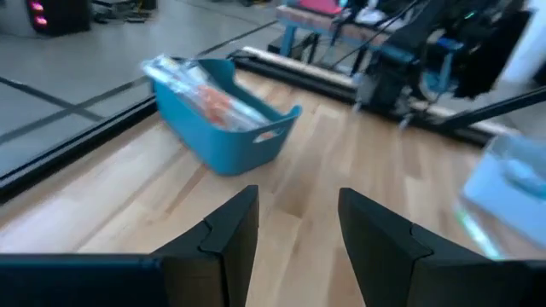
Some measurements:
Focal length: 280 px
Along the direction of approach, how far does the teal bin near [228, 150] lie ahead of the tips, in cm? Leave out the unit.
20.9
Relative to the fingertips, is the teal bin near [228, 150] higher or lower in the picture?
higher
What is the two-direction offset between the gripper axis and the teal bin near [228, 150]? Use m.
0.065 to the left, 0.049 down
